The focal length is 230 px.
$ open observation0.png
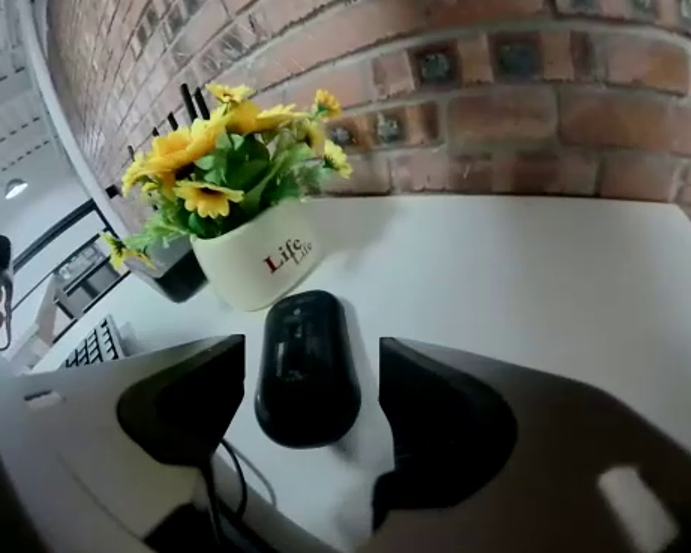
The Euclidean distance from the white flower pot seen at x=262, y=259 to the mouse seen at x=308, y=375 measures 10.0 cm.
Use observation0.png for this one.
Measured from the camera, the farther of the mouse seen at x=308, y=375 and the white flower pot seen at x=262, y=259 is the white flower pot.
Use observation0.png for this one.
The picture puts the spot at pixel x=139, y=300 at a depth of 25.6 cm.
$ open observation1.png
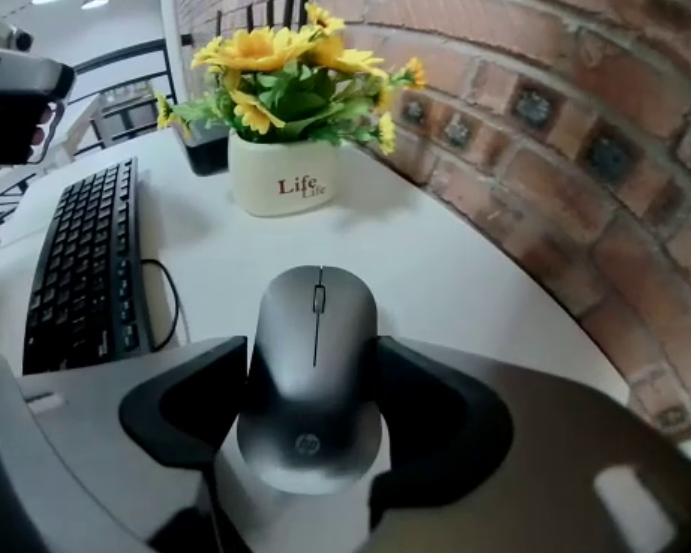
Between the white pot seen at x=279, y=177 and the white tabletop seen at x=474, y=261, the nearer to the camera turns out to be the white pot.
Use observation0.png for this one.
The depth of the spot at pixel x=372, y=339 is 15.9 cm.
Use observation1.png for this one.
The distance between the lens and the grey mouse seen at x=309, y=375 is 8.5 cm.
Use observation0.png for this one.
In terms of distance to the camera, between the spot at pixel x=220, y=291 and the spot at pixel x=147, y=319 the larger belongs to the spot at pixel x=147, y=319.
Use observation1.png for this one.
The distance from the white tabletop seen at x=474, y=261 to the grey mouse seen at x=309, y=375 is 21.2 cm.
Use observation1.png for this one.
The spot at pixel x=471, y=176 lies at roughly 22.7 cm from the camera.
